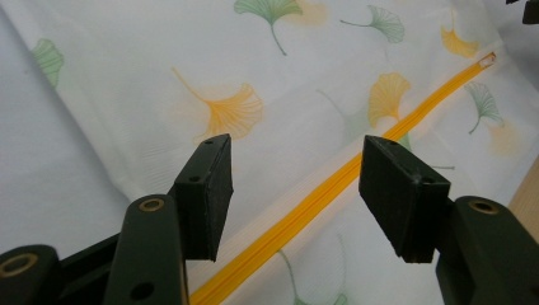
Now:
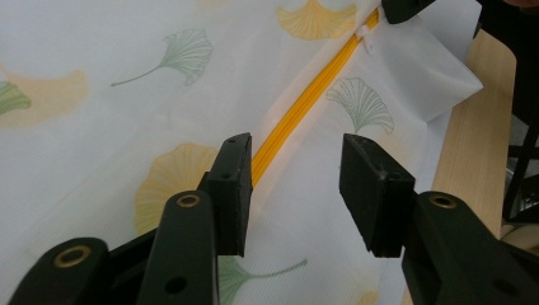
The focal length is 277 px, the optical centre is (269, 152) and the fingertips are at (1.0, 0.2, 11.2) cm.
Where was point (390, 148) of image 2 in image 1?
[500, 140]
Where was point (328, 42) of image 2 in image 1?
[462, 58]
